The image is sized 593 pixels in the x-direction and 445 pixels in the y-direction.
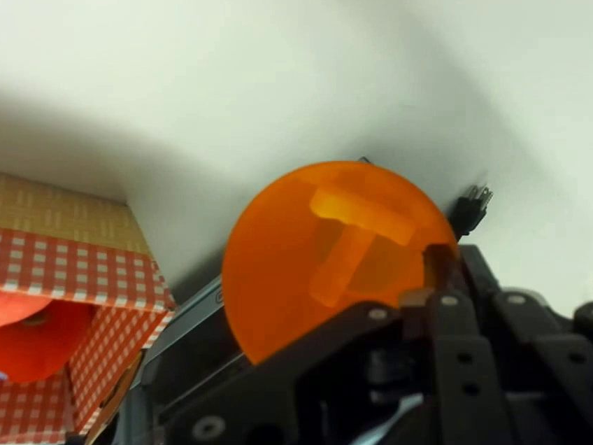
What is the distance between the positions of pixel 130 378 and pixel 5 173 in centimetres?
15.0

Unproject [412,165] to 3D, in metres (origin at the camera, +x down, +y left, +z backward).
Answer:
(-0.046, -0.094, -0.405)

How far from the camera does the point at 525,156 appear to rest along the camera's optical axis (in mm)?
424

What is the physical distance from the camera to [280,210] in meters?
0.180

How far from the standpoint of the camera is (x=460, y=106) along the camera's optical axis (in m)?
0.369

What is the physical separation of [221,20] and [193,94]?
0.167ft

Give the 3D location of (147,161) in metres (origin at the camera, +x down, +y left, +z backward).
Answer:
(-0.041, 0.098, -0.354)

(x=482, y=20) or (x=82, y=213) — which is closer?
(x=482, y=20)

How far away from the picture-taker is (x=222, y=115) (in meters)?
0.337

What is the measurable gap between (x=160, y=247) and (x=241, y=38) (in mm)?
190

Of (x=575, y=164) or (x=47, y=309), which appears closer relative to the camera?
(x=47, y=309)

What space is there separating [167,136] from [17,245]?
105mm

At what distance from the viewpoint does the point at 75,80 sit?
0.987 feet

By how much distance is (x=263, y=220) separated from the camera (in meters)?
0.179

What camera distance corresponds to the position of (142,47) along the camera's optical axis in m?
0.293

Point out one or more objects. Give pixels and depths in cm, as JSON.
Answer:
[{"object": "cup", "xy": [277, 288], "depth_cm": 17.9}]

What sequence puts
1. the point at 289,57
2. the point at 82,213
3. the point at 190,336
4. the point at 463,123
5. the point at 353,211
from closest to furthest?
the point at 353,211, the point at 289,57, the point at 82,213, the point at 463,123, the point at 190,336

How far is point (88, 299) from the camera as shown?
29.4 centimetres
